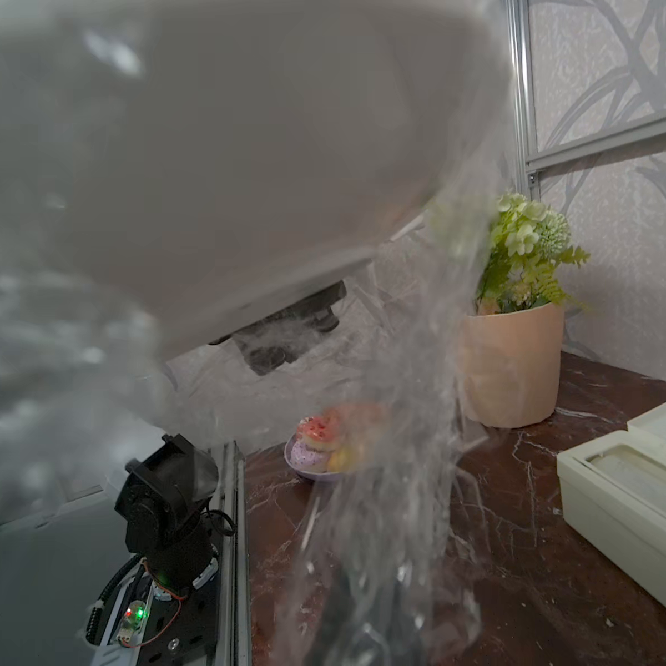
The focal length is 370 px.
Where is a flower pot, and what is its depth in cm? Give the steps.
Pixel: (510, 345)
Endpoints: (507, 427), (512, 312)
Size in the image = √((512 - 507)² + (427 - 312)²) = 115 px
Actual size ≈ 17.7 cm
Distance from the camera = focal length · actual size / size in the image = 370 · 17.7 / 115 = 56.9 cm
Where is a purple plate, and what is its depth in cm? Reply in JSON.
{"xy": [303, 473], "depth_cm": 55.0}
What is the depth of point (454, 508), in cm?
46.0
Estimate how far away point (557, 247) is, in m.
0.531
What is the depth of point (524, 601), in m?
0.338
